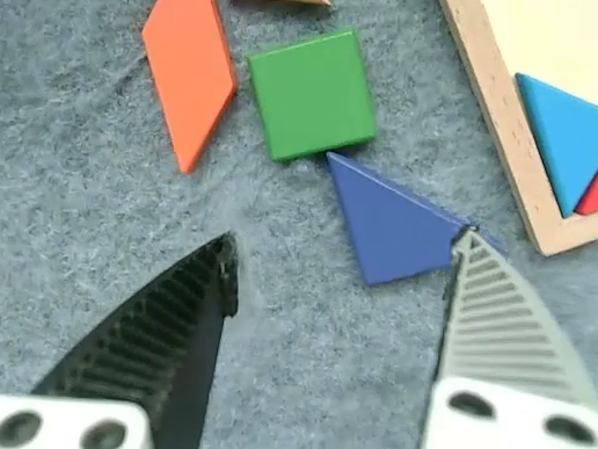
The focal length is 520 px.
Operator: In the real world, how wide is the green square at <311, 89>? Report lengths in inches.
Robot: Somewhere near 1.4 in.
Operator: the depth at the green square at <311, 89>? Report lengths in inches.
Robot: I'd estimate 6.6 in.
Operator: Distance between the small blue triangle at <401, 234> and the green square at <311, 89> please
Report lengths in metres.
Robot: Estimated: 0.056 m.
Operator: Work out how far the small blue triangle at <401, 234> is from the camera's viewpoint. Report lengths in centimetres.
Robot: I'd say 17.3 cm.
